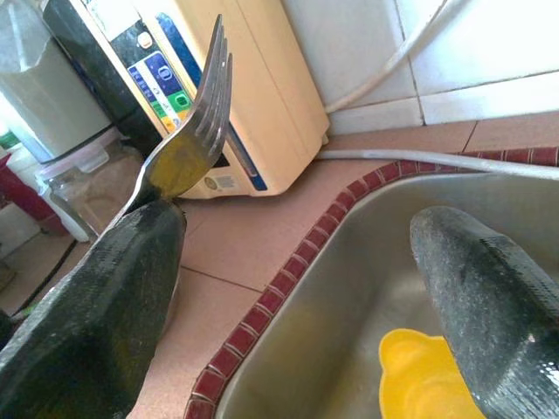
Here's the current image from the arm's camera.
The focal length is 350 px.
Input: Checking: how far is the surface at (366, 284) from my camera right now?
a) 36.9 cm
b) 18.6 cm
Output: a) 36.9 cm
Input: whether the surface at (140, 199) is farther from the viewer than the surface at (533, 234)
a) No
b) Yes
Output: a) No
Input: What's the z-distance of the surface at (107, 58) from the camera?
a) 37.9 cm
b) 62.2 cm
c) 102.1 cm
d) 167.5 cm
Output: a) 37.9 cm
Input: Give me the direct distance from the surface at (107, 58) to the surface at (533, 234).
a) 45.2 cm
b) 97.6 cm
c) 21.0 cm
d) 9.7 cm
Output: a) 45.2 cm
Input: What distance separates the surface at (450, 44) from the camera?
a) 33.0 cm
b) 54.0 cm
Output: a) 33.0 cm
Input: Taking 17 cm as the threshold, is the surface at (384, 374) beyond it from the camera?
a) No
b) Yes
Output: b) Yes
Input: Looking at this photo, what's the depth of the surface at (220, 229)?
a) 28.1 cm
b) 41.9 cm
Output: b) 41.9 cm
